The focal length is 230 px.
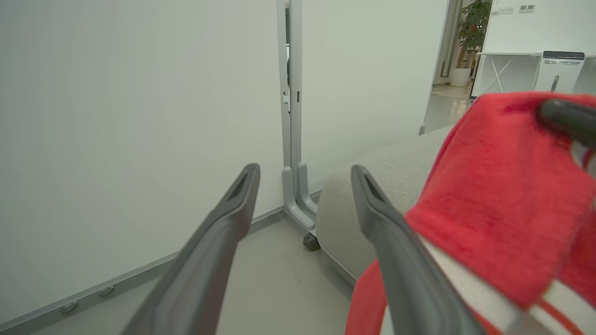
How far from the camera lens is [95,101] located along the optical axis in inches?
17.43

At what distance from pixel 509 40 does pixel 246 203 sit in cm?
394.1

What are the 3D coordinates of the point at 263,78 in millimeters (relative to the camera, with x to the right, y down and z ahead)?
(-98, -238, 651)

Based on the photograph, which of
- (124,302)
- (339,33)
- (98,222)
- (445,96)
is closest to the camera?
(98,222)

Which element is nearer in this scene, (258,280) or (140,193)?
(140,193)

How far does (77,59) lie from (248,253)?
64.9 centimetres

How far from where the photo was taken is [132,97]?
48.0 cm

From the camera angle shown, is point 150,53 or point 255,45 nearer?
point 150,53

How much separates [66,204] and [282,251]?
56.4 centimetres

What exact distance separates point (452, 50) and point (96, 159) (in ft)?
16.929

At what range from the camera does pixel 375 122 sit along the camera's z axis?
1034 millimetres

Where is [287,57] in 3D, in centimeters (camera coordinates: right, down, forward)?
(-3.2, -31.0, 67.6)

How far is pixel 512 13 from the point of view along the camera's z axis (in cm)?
255.2

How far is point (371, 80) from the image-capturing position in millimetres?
926

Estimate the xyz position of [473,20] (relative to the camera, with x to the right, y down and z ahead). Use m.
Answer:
(2.839, -2.285, 3.537)

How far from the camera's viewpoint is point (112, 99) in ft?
1.506

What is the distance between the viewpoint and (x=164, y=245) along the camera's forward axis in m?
0.628

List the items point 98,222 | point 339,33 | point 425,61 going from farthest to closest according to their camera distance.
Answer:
point 425,61 → point 339,33 → point 98,222

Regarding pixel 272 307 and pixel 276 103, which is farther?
pixel 276 103

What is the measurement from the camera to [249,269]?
2.252 feet

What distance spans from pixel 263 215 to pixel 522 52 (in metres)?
3.525

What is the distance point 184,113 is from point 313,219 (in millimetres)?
531

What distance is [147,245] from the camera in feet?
1.961
